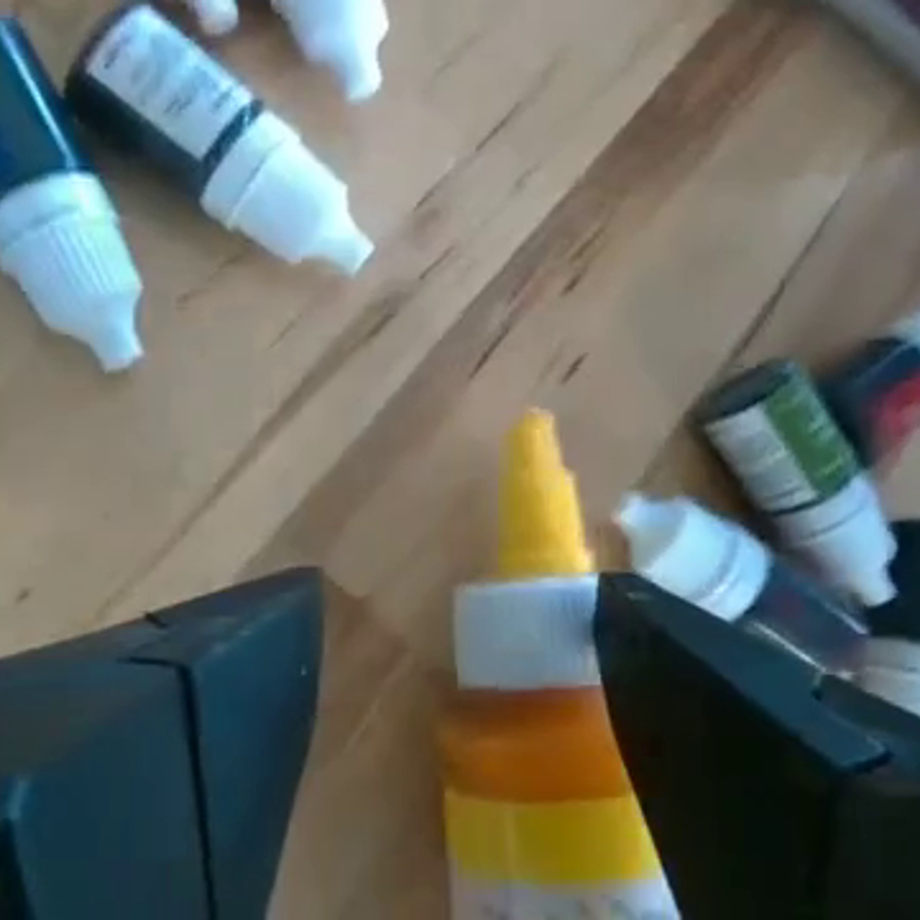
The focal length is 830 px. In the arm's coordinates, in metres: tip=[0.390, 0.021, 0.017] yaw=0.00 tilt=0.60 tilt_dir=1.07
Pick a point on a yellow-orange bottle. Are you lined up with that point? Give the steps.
Yellow-orange bottle: pixel (537, 670)
Spot straight below the gripper: (406, 597)
Error right in the picture ≈ 0.011 m
Error up in the picture ≈ -0.009 m
Picture right, in the arm's axes = (cos(yaw), sin(yaw)) = (cos(0.00), sin(0.00)) = (1.000, 0.000)
Picture up, in the arm's axes = (-sin(yaw), cos(yaw)) = (0.000, 1.000)
Move = error right · picture right + error up · picture up = 0.011 · (1.000, 0.000) + (-0.009) · (0.000, 1.000) = (0.011, -0.009) m
Goal = tip + move = (0.390, 0.021) + (0.011, -0.009) = (0.401, 0.012) m
Length of the move = √(0.011² + (-0.009)²) = 0.014 m
Lined up (within 0.02 m)? 0.014 < 0.02, so yes
